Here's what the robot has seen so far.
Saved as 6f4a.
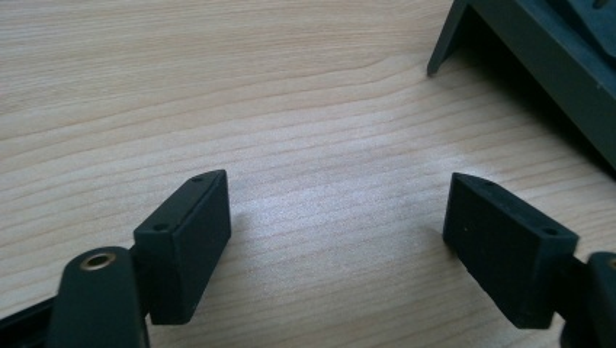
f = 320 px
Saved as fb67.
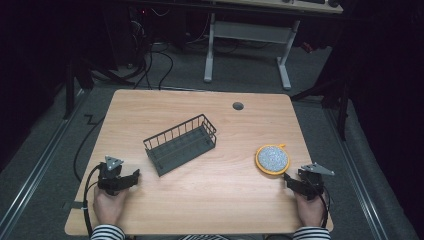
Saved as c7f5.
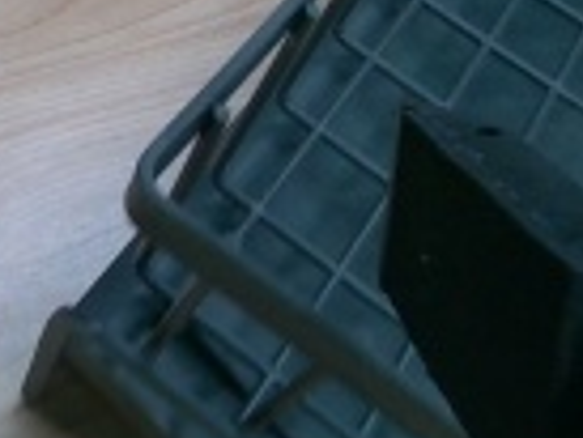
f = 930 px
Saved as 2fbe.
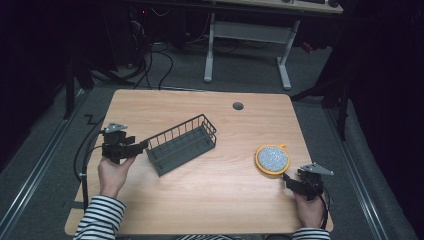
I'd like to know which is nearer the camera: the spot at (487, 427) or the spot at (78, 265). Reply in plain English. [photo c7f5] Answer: The spot at (487, 427) is the nearer one.
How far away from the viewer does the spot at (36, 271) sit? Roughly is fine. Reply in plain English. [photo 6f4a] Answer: 4 in.
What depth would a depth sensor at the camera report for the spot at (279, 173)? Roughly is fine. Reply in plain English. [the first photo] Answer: About 5 in.
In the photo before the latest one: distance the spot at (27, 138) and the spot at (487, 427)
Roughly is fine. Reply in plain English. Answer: roughly 7 in
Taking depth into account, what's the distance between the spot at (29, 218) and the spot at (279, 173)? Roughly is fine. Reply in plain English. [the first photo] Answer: Straight line: 4 in.
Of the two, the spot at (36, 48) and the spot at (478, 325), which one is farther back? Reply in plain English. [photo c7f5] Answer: The spot at (36, 48) is further away.
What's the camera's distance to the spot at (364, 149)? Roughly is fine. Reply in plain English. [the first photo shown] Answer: 5 in.
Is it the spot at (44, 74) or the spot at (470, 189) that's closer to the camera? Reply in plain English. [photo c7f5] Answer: The spot at (470, 189), I think.
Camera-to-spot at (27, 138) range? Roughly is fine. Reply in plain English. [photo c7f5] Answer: About 9 in from the camera.
